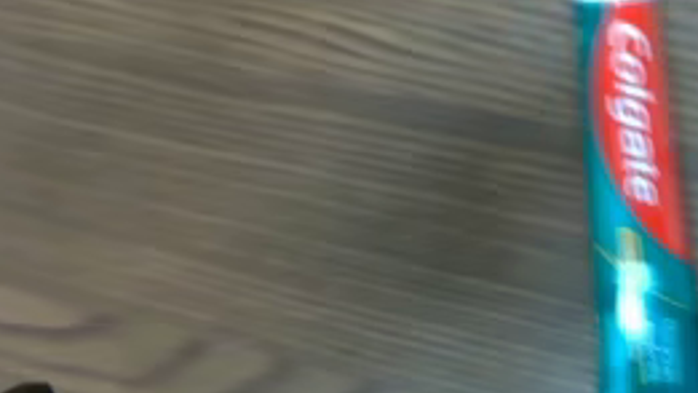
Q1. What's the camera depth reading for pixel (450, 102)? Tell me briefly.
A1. 25.2 centimeters, roughly.

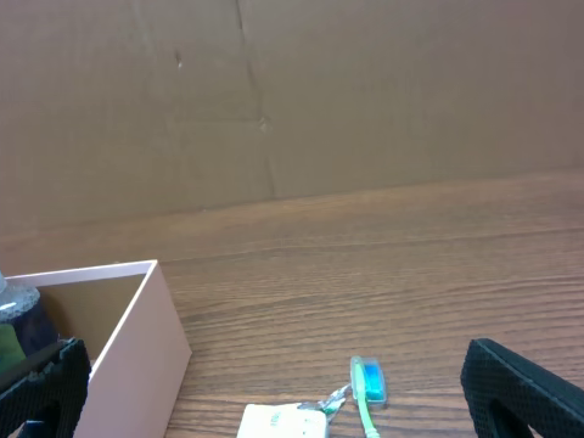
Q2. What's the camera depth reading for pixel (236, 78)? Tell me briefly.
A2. 56.1 centimeters, roughly.

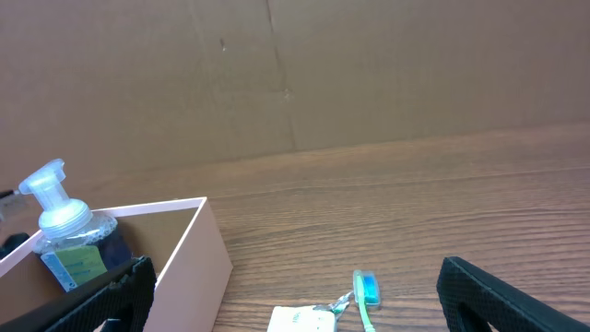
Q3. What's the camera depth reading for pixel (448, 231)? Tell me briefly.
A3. 35.2 centimeters, roughly.

